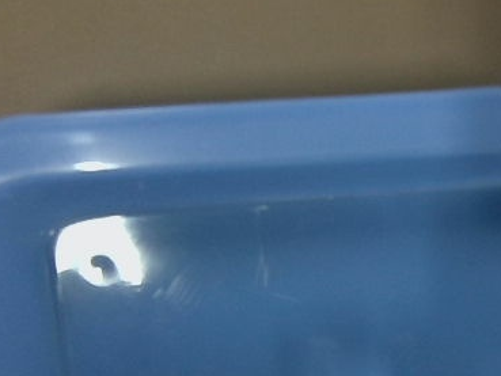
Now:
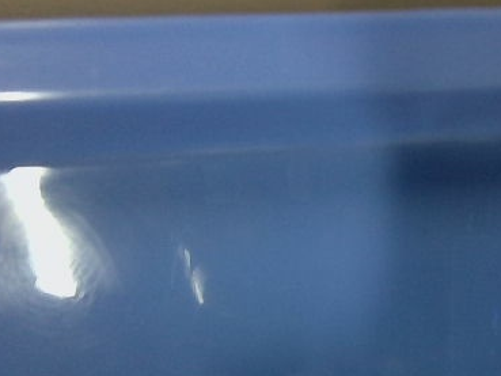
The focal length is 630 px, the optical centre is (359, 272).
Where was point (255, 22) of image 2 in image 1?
[325, 106]
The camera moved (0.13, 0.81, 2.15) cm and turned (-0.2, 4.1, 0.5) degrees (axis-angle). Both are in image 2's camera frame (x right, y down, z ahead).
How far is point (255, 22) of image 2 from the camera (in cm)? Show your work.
Match in image 1: (325, 106)
Lens distortion: small
Without the rotation = (325, 106) rotated by (0.2, -4.1, -0.5) degrees = (278, 103)
Parallax in y = 103 - 22 = 81 px
Pixels from centre = 103 - 272 = -169 px
Depth = (focal length * move down - pixels from centre * move ahead) / parallax = (630 * 0.81 - (-169) * 2.15) / 81 = (510.3 - (-363.35)) / 81 = 873.65 / 81 = 10.8 cm
